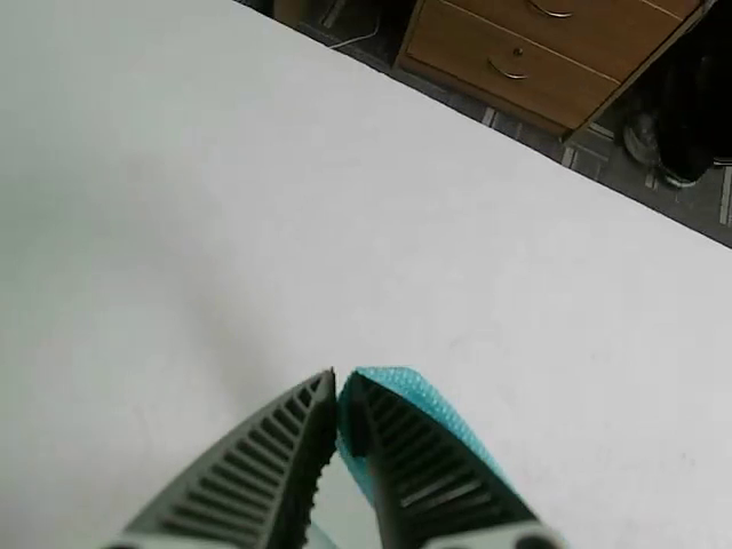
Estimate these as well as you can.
- What's the depth to the wooden drawer cabinet located at (538,58)?
- 51.3 inches.
- does the camera sit more than 30 inches from the spot at pixel (161,190)
Yes or no?
- No.
- Quick one: depth of the spot at pixel (32,111)?
- 13.8 inches.
- Estimate depth: the spot at pixel (133,310).
- 12.6 inches.
